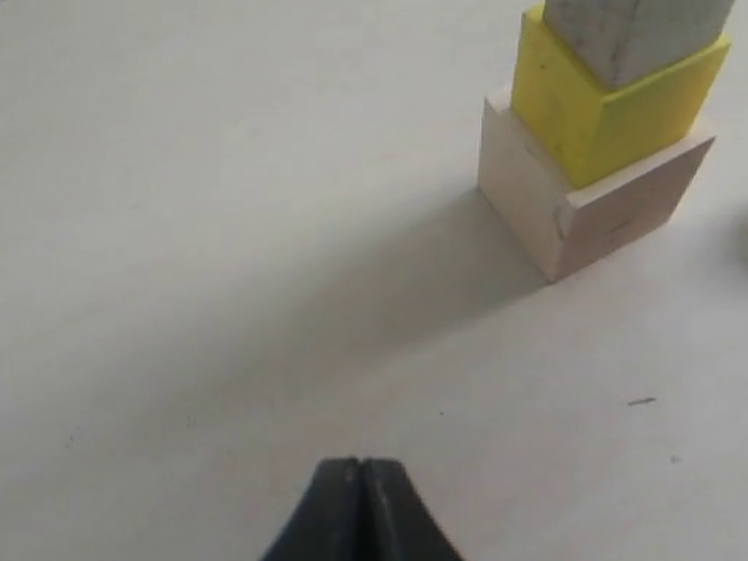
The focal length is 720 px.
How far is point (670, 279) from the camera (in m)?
0.401
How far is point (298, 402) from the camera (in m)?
0.393
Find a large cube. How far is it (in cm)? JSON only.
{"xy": [570, 227], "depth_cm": 35.1}
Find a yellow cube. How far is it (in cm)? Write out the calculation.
Position in the image: (595, 131)
Edge pixels: (513, 89), (695, 118)
Size in the image = √((695 − 513)² + (118 − 89)²) = 184 px
Real size ≈ 8.2 cm
Depth = focal length × real size ÷ size in the image = 720 × 8.2 ÷ 184 = 32.1 cm
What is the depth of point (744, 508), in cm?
34.9
